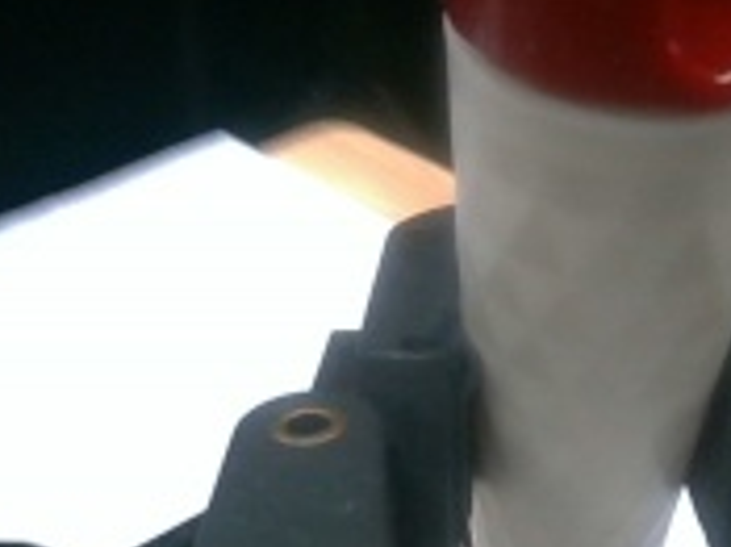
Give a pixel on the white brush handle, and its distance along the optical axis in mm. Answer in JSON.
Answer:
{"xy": [616, 365], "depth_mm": 71}

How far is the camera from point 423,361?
0.077 metres

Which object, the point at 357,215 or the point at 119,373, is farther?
the point at 357,215

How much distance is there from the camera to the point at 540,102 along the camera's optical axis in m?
0.056

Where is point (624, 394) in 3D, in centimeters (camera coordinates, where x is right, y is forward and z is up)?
(2.1, 7.3, -1.0)

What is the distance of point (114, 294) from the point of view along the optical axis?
1.469 feet

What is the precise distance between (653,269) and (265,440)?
3.2 centimetres

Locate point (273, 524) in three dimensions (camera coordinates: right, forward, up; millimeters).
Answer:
(-6, 63, -17)

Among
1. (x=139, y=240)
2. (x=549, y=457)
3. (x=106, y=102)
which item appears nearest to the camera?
(x=549, y=457)

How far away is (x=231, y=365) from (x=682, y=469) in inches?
13.22

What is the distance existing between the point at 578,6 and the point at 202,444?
13.35 inches

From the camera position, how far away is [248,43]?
4.991ft

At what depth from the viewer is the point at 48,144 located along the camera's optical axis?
1.294 m

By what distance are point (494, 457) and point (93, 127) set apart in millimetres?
1334

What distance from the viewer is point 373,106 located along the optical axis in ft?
5.218

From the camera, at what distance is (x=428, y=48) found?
1504mm

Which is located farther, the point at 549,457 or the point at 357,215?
the point at 357,215

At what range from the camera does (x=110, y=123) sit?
1360 mm
